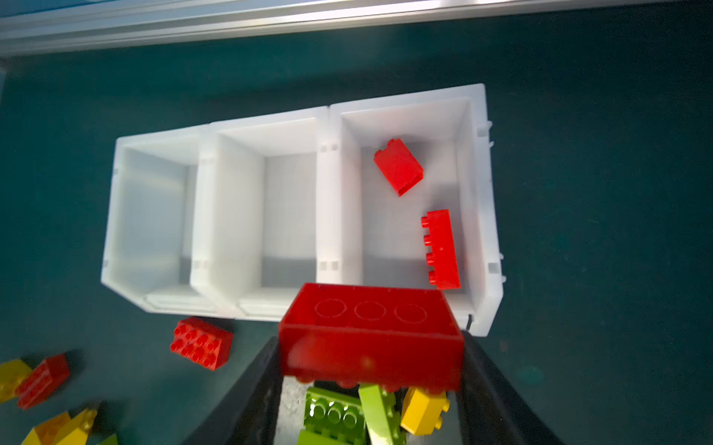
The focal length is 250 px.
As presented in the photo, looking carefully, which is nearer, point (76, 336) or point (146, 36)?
point (146, 36)

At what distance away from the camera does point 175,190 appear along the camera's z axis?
30.9 cm

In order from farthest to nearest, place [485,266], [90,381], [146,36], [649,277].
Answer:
[90,381]
[146,36]
[649,277]
[485,266]

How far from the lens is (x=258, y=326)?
29.1 centimetres

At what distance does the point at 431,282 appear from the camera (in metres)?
0.223

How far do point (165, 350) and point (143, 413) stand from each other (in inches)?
3.03

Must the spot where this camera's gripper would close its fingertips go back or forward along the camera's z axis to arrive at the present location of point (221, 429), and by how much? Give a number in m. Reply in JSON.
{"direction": "back", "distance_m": 0.036}

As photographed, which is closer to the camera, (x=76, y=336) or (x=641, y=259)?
(x=641, y=259)

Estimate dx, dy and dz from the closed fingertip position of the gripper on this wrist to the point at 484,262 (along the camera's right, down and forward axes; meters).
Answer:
(0.086, -0.018, 0.081)

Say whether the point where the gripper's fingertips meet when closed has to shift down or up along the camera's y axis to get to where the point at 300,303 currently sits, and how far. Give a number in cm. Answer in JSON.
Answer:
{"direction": "up", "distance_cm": 2.0}

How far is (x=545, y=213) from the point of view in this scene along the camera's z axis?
9.13 inches

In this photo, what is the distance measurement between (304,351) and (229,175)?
0.682 ft

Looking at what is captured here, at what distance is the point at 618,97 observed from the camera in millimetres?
227

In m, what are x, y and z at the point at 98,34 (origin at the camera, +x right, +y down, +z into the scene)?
(-0.335, -0.216, 0.323)

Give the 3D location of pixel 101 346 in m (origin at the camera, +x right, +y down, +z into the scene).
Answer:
(-0.349, 0.172, 0.343)

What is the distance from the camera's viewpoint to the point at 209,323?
1.008ft

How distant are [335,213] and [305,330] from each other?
122mm

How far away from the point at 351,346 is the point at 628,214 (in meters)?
0.277

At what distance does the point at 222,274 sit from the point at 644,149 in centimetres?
39.2

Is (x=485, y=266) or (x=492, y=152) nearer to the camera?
(x=485, y=266)

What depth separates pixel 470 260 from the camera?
0.698 ft

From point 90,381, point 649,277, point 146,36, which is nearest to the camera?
point 649,277

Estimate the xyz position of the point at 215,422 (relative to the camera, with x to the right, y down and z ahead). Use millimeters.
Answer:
(-34, 47, 60)

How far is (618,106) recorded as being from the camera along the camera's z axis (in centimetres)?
22.7

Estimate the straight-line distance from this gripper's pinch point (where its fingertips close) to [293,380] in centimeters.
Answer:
22.9

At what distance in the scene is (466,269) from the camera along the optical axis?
0.225 m

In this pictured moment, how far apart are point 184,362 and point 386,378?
341mm
